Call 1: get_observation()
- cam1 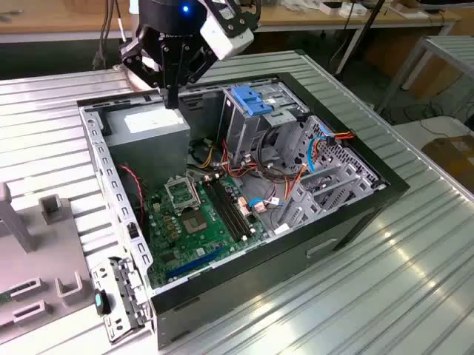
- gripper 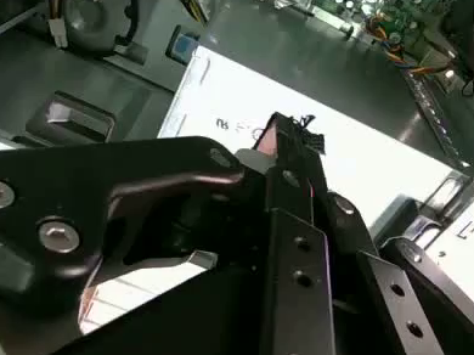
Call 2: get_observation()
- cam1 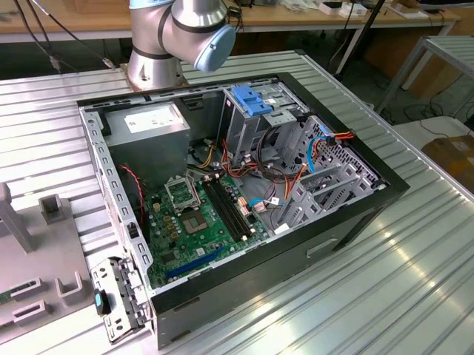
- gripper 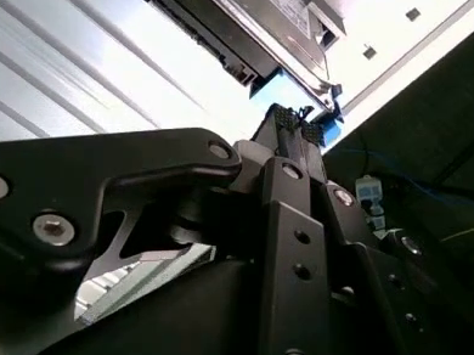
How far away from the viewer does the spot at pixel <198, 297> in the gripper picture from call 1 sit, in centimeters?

8.1 cm

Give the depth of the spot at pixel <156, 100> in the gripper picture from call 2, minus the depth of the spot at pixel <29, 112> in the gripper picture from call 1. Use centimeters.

11.8 cm

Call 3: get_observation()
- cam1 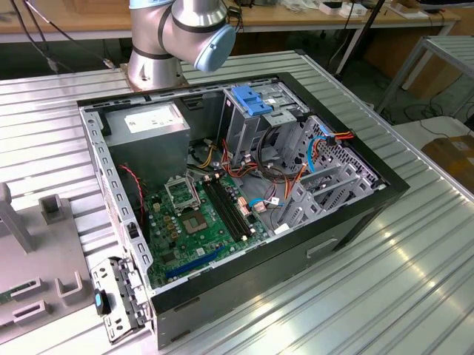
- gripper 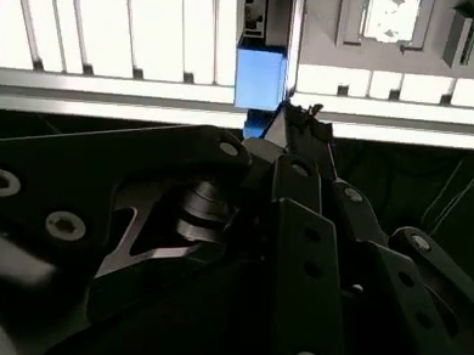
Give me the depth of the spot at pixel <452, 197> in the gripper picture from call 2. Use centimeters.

133.0 cm

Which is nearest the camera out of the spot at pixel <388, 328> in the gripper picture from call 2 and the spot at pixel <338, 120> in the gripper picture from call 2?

the spot at pixel <388, 328> in the gripper picture from call 2

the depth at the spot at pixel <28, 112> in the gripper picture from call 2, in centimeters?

40.3 cm

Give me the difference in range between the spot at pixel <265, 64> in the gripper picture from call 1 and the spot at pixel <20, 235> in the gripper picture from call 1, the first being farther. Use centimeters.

14.3 cm

